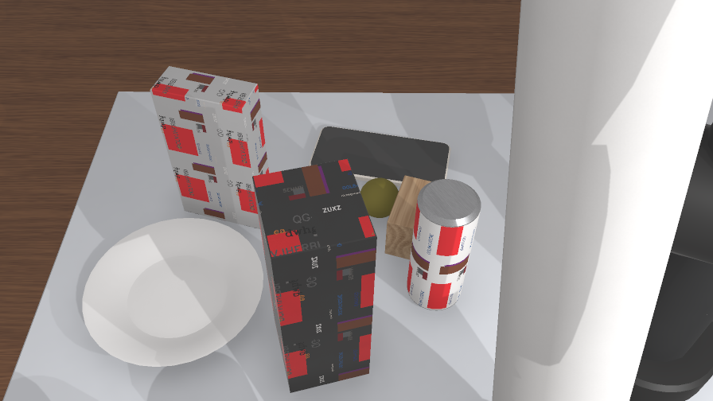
Question: Distance of the can @ column 442, row 243 from the lens, in cm?
Answer: Approximately 53.8 cm.

Question: I'd like the distance from the camera to the phone @ column 382, row 155. Measure in cm.
Answer: 74.8 cm from the camera.

Question: Distance of the box @ column 212, row 142 from the lens, in cm?
Answer: 60.2 cm.

Question: Is the plate @ column 173, row 292 more than 30 cm from where the picture was taken? Return a boolean.
Answer: True

Question: How far does the camera sit from pixel column 492, row 338, in cm?
Answer: It's about 60.0 cm away.

